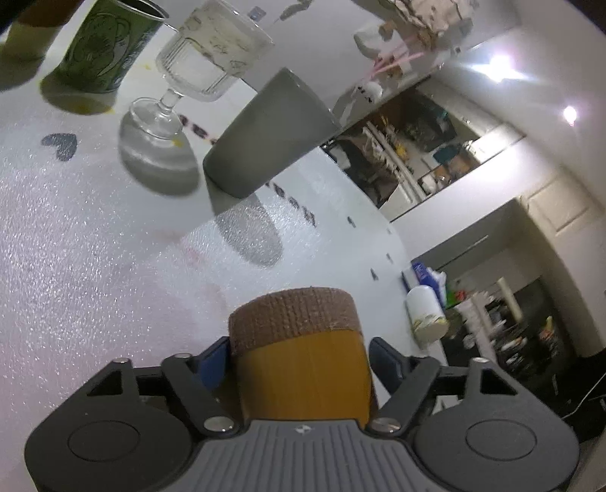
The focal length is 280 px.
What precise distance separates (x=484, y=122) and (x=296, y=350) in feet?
9.058

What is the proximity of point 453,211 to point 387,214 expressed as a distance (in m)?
0.577

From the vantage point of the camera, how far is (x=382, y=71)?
920 millimetres

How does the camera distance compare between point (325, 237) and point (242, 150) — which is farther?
point (325, 237)

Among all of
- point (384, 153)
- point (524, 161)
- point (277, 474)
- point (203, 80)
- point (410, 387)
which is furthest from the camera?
point (384, 153)

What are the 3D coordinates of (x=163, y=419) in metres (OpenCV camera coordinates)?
(-0.036, 0.038, 0.061)

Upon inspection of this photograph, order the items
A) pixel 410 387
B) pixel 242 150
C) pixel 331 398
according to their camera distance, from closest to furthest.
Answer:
pixel 410 387
pixel 331 398
pixel 242 150

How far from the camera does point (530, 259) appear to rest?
162.1 cm

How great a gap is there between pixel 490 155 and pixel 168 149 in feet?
7.543

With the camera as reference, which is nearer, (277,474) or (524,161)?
(277,474)

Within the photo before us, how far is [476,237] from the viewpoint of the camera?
1708 mm

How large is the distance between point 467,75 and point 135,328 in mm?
2856

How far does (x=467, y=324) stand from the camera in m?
1.490

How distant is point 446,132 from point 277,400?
10.748 feet

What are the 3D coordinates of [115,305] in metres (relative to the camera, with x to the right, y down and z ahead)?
(-0.092, 0.014, 0.117)

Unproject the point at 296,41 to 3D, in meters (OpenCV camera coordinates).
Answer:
(-0.023, -0.918, 0.817)

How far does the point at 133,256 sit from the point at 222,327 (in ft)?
0.223

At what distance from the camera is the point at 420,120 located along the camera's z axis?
2932mm

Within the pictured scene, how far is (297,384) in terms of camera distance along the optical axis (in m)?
0.098

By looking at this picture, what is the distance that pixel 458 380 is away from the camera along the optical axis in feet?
0.263

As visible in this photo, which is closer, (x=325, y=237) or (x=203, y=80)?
(x=203, y=80)

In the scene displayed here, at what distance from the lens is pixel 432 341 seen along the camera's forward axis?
466mm

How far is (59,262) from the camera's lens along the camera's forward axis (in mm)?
98
